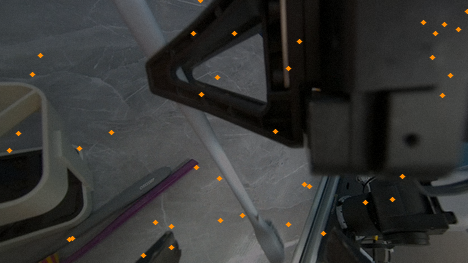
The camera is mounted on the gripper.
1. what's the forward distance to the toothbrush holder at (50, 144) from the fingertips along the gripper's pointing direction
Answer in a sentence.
In the pointing direction, the distance still to close between the jaws and the toothbrush holder at (50, 144) is 47 mm.
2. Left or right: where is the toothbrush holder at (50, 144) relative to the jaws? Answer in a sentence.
The lateral correction needed for the toothbrush holder at (50, 144) is to the left.
